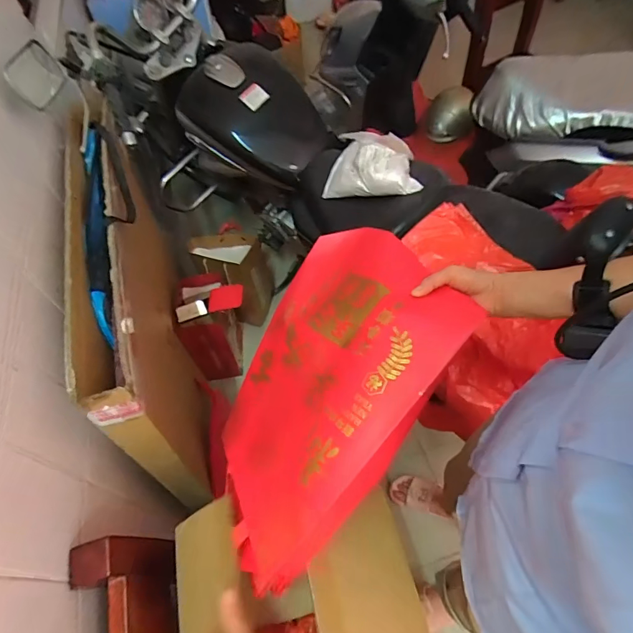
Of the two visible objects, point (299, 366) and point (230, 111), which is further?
point (230, 111)

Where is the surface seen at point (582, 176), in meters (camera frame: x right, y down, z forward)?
(0.670, -0.353, 1.049)

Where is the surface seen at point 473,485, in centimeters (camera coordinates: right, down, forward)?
(18.6, 20.0, 49.4)

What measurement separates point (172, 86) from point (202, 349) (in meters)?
0.892

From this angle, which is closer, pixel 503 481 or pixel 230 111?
pixel 503 481

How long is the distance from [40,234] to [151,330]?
45.2 centimetres

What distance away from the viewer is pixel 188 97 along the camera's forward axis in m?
1.164

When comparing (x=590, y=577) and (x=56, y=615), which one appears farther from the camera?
(x=56, y=615)

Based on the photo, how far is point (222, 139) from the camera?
1.229 meters

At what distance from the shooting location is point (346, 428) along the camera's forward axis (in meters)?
0.503

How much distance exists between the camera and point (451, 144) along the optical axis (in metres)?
1.787

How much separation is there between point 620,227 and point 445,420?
493 millimetres

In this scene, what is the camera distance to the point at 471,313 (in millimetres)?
539

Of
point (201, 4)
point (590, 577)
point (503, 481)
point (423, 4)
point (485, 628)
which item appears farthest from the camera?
point (201, 4)

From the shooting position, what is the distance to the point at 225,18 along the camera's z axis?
2298mm

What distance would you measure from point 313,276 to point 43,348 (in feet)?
1.532

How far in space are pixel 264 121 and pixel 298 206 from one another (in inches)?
10.49

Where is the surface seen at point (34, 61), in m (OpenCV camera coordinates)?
(-0.665, -0.601, 0.983)

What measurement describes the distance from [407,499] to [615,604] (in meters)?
1.216

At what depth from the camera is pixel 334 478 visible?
1.581 ft

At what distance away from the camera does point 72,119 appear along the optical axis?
1.091 m

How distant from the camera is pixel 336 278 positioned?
668 millimetres

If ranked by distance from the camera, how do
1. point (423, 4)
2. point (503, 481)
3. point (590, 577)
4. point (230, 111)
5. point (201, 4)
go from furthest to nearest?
1. point (201, 4)
2. point (423, 4)
3. point (230, 111)
4. point (503, 481)
5. point (590, 577)
